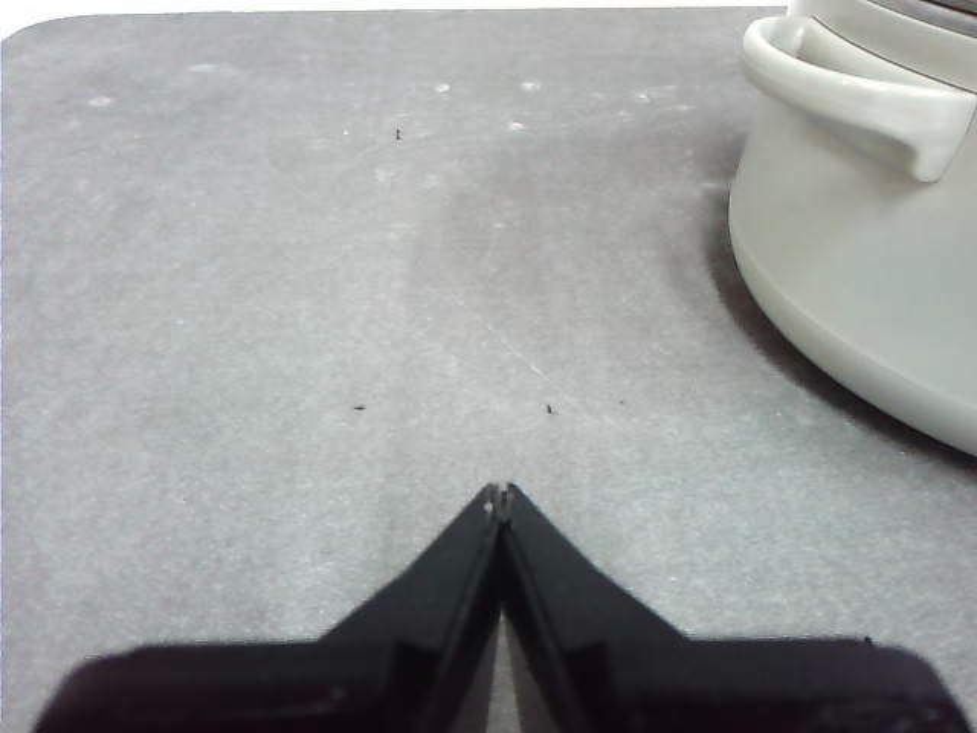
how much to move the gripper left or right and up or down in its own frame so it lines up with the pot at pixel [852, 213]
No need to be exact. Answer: Right by 11 centimeters, up by 4 centimeters.
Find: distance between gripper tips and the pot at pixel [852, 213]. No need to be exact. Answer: Approximately 16 centimeters.
